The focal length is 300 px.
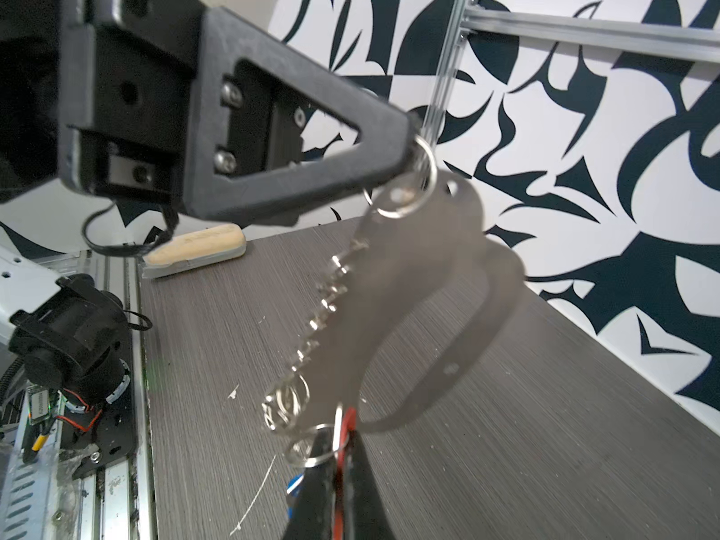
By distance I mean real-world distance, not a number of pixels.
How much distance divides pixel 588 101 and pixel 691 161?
171 mm

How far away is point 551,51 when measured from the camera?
58.2 cm

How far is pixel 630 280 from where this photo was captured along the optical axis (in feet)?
1.841

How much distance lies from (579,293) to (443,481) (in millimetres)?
464

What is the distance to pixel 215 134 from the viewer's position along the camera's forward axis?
101 mm

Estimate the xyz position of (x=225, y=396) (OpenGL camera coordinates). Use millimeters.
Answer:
(-182, -159, -391)

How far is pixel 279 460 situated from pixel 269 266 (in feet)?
1.109

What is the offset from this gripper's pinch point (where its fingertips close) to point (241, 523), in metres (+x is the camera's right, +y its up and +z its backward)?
(-0.114, -0.194, -0.206)

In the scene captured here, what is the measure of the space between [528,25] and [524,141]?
0.615ft

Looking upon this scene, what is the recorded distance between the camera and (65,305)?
0.932ft

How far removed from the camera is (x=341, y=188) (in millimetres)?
98

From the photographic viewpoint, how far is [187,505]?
11.86 inches

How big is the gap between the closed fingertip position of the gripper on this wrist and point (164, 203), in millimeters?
105

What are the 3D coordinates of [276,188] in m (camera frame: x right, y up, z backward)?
(-0.029, 0.026, -0.101)

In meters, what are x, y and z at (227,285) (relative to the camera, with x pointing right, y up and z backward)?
(-0.244, -0.028, -0.536)

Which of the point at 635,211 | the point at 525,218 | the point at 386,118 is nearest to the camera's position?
the point at 386,118

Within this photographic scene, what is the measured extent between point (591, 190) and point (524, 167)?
131 mm

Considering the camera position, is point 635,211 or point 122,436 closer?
point 122,436

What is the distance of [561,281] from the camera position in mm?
651

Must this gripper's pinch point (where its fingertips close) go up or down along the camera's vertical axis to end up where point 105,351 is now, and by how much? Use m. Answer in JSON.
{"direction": "down", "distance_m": 0.037}

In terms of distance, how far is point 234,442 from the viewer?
35.3 centimetres

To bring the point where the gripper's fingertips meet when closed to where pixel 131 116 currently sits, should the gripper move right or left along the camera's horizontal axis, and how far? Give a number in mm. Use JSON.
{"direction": "left", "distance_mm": 65}

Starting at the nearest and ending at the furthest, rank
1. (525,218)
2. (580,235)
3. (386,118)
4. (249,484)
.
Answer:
(386,118)
(249,484)
(580,235)
(525,218)

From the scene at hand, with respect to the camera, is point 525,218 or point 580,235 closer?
point 580,235

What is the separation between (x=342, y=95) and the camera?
0.305ft

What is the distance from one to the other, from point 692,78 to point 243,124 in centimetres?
64.1

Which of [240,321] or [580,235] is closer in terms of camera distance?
[240,321]
